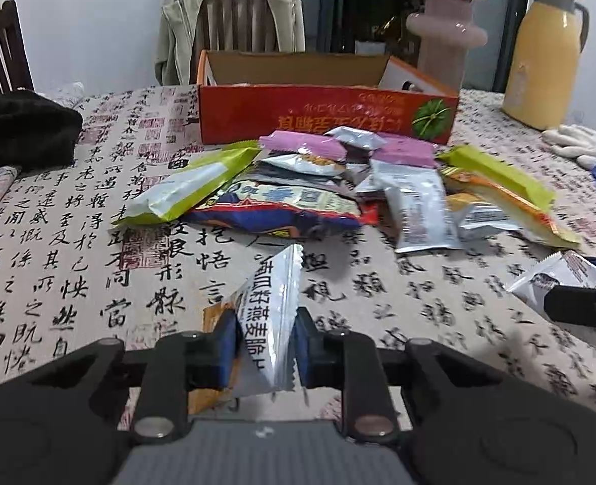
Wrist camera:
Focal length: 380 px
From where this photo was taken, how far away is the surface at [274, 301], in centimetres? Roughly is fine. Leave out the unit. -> 13
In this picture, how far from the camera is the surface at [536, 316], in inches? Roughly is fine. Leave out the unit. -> 9
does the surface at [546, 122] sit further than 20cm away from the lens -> Yes.
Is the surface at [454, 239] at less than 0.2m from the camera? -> No.
